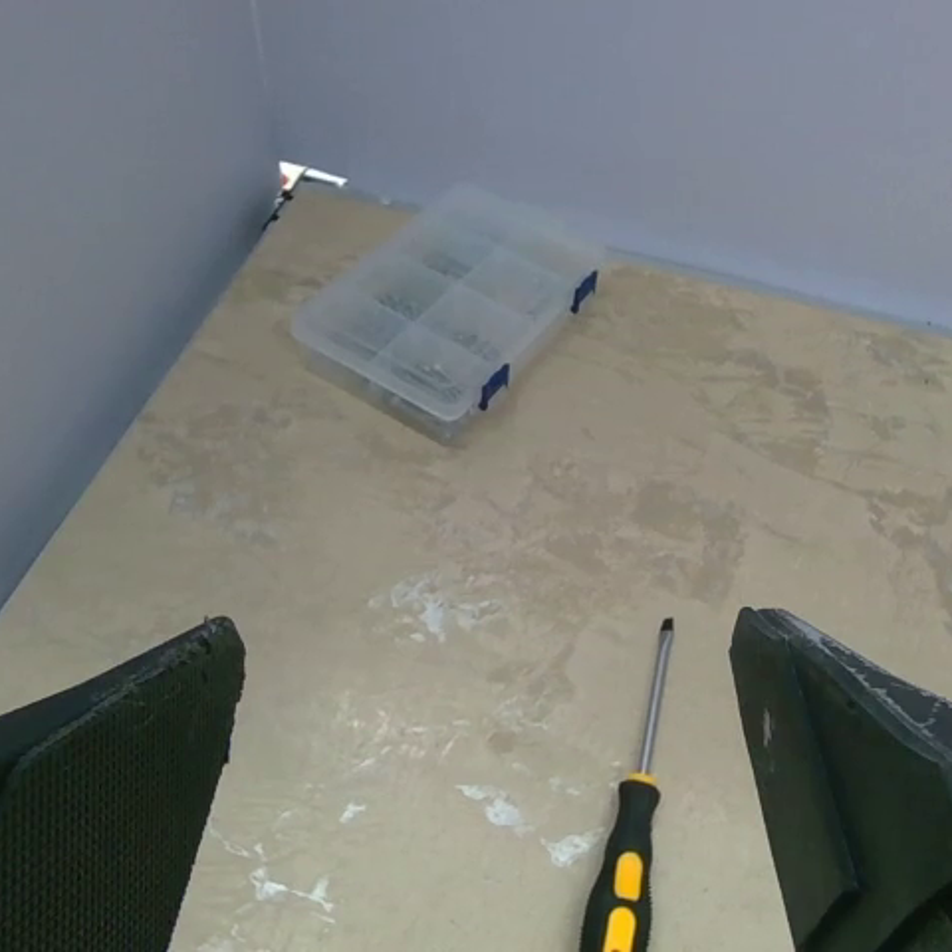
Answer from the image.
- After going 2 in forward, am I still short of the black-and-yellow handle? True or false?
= false
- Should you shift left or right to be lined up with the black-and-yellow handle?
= right
